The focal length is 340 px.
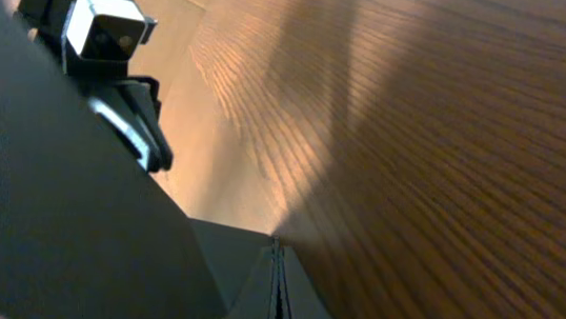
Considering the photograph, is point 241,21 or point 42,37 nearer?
point 42,37

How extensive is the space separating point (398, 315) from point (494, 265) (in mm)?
61

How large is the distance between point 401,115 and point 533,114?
7.9 cm

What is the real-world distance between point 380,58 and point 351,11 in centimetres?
7.7

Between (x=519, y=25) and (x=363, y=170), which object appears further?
(x=363, y=170)

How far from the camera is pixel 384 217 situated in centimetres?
22.2

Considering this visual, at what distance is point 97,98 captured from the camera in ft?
0.830

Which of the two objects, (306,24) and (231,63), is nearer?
(306,24)

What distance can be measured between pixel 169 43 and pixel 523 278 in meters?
0.853

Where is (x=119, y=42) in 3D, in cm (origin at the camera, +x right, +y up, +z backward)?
(-12.6, 9.0, -25.7)

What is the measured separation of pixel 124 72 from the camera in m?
0.288

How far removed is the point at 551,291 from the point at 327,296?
0.440 ft

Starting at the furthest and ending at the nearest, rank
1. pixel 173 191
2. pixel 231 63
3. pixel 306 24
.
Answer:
1. pixel 173 191
2. pixel 231 63
3. pixel 306 24

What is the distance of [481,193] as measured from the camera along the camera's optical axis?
0.177 metres

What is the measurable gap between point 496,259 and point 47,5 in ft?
1.237

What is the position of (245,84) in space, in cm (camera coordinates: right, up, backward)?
(-5.2, 10.4, -47.4)

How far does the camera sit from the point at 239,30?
22.14 inches

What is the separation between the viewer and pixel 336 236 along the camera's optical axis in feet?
0.828

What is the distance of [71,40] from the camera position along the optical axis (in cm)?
24.9

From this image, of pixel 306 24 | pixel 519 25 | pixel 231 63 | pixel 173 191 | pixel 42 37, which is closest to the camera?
pixel 519 25

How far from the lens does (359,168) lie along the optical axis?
25.2 cm

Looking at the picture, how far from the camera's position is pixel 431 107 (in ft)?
0.706

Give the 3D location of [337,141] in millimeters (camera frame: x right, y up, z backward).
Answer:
(44, 15, -281)
